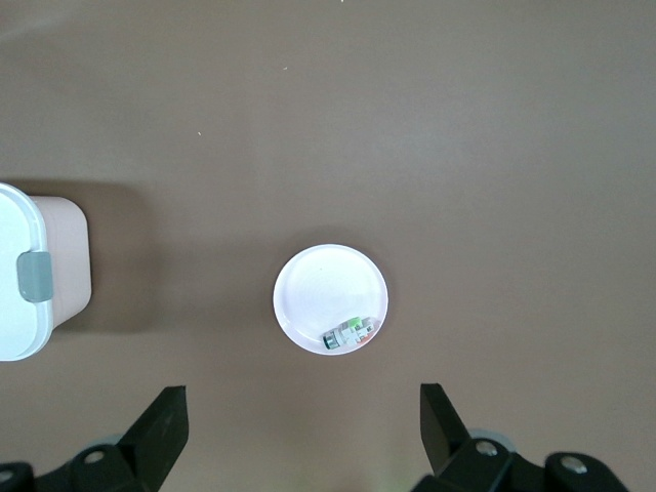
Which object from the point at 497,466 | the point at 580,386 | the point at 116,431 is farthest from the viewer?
the point at 116,431

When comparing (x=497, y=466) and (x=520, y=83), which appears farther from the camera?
(x=520, y=83)

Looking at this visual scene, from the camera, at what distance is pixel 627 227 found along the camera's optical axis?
0.619 m

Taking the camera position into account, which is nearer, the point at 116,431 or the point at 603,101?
the point at 603,101

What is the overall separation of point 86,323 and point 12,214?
0.850 ft

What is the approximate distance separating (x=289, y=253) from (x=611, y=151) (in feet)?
1.719

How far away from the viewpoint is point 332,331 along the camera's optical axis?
653 millimetres

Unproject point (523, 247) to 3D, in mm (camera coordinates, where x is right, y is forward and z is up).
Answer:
(308, 631, 0)

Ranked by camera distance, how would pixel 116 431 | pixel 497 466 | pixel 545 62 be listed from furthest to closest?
1. pixel 116 431
2. pixel 545 62
3. pixel 497 466

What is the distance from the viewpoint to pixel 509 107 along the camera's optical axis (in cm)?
59.8

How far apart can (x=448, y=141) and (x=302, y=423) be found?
1.747ft

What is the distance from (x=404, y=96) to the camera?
602 millimetres

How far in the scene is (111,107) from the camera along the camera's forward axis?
0.621 m

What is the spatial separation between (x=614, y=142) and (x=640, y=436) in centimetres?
49.7

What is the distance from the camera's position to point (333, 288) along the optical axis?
65.1 cm

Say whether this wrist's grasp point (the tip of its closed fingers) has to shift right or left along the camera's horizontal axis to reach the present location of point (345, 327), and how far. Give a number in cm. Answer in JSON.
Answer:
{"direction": "right", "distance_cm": 3.6}

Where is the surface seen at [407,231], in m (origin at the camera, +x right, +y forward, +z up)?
(0.123, 0.634, 0.026)

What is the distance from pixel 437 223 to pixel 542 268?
0.186 m

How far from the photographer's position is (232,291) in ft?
2.171

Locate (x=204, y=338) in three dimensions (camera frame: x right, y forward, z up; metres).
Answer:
(-0.215, 0.677, -0.156)

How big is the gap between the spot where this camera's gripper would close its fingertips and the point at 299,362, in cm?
53.2

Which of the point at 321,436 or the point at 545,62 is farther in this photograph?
the point at 321,436

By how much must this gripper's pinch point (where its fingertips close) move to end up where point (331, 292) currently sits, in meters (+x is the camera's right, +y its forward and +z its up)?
(0.013, 0.488, -0.014)

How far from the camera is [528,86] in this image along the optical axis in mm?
593

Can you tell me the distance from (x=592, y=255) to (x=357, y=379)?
43.3cm

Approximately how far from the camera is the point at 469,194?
621 millimetres

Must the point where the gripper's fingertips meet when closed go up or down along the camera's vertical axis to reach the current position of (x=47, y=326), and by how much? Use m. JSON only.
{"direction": "down", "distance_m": 0.045}
